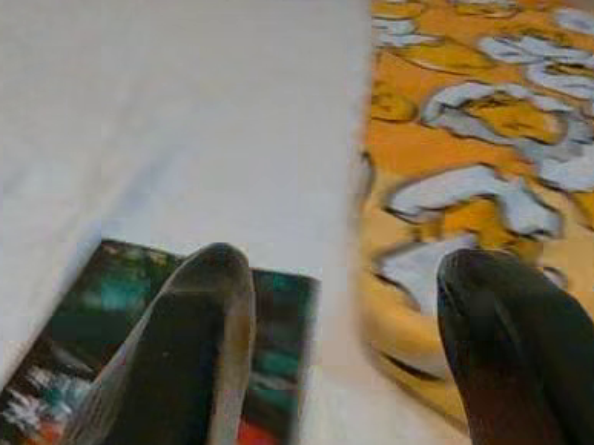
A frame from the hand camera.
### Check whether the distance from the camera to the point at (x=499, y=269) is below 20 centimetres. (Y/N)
Y

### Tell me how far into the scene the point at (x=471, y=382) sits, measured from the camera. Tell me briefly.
Depth: 9 centimetres.

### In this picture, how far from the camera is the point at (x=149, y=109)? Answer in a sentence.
Its depth is about 64 centimetres.

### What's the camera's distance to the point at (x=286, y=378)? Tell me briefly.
Somewhere near 34 centimetres.

